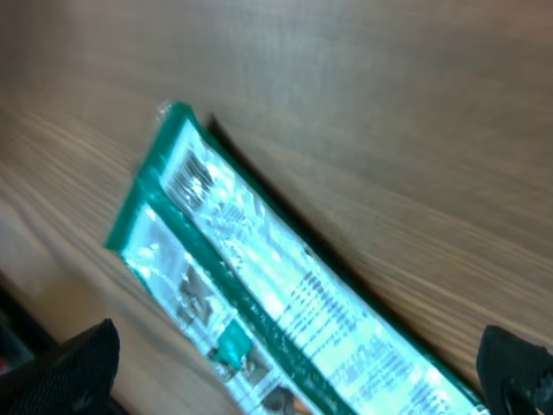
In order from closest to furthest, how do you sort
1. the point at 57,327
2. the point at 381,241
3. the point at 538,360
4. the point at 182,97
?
the point at 538,360, the point at 381,241, the point at 182,97, the point at 57,327

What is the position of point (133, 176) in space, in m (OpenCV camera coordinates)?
(-0.115, -0.025, 0.309)

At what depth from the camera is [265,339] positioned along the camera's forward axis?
0.224 m

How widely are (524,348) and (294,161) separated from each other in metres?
0.165

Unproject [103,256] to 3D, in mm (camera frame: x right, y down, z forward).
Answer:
(-154, 44, 343)

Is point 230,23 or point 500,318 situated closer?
point 500,318

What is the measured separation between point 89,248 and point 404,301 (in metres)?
0.289

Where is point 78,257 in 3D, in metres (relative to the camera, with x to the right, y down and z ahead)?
(-0.188, 0.048, 0.366)

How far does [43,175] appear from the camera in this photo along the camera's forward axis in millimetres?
388

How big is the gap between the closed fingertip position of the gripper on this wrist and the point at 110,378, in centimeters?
4.8

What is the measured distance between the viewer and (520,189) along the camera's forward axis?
160mm

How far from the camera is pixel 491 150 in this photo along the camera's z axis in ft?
0.542

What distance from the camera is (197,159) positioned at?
0.793 ft

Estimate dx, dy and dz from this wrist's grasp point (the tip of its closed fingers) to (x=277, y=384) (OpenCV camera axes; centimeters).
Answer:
(-0.5, 7.1, 12.9)

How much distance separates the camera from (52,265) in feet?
1.297

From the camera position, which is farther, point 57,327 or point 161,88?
point 57,327

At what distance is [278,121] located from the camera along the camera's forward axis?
0.746 ft

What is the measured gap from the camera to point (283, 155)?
0.227 m

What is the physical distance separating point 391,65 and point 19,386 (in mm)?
190

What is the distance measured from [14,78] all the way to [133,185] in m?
0.239

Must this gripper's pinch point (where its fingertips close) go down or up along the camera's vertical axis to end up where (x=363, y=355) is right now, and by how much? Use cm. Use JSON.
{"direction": "down", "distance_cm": 4.4}

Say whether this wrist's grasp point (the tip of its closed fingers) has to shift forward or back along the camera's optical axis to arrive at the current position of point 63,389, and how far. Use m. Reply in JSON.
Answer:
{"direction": "back", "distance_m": 0.018}

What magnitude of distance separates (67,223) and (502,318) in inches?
14.56

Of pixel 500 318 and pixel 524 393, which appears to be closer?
pixel 524 393

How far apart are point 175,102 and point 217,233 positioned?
10.5 cm

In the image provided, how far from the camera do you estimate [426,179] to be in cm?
18.2

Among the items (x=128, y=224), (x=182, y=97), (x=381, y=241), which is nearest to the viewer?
(x=381, y=241)
